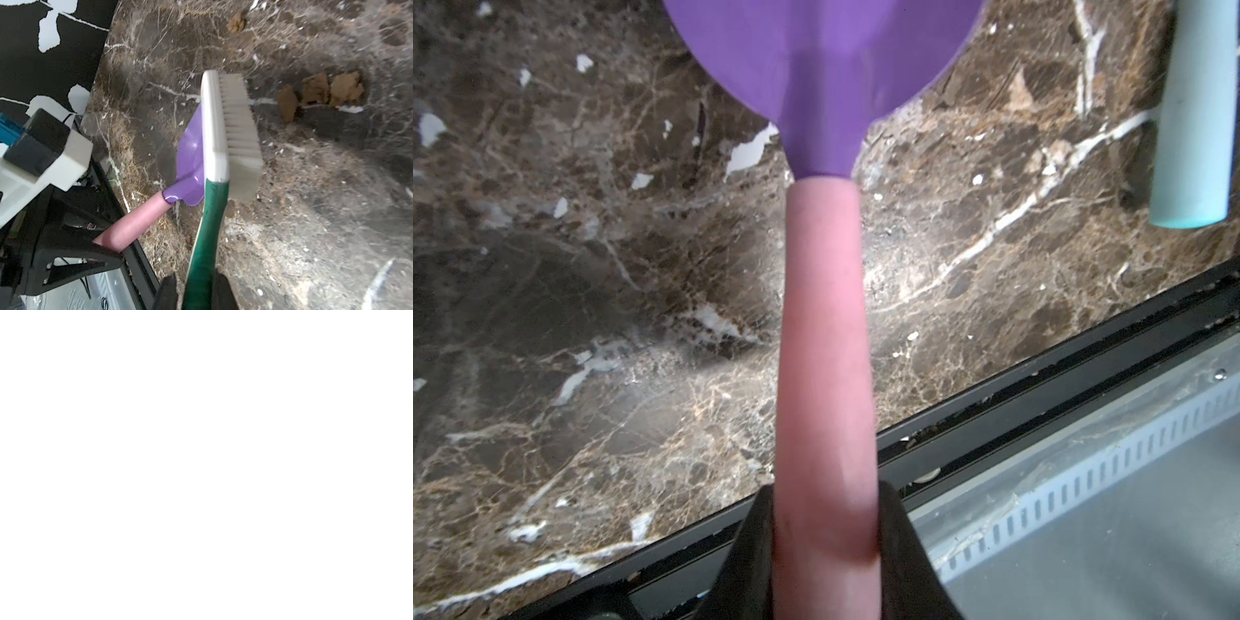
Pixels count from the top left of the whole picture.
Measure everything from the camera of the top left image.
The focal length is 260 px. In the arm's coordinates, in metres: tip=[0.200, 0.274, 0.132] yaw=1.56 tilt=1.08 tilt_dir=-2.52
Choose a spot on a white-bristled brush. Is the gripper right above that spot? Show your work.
White-bristled brush: at (232, 132)
Where the gripper would land: (330, 263)
Offset right in the picture ≈ -0.004 m
Offset up in the picture ≈ 0.064 m
Picture right, in the arm's axes = (cos(yaw), sin(yaw)) = (cos(1.56), sin(1.56)) = (0.011, 1.000)
Picture up, in the arm's axes = (-sin(yaw), cos(yaw)) = (-1.000, 0.011)
Move = offset right × picture right + offset up × picture up = -0.004 × (0.011, 1.000) + 0.064 × (-1.000, 0.011) = (-0.064, -0.003) m
Target = tip + move = (0.200, 0.274) + (-0.064, -0.003) = (0.136, 0.271) m
Distance to move = √((-0.064)² + (-0.003)²) = 0.064 m
Lined up (within 0.02 m)? 0.064 ≥ 0.02, so no
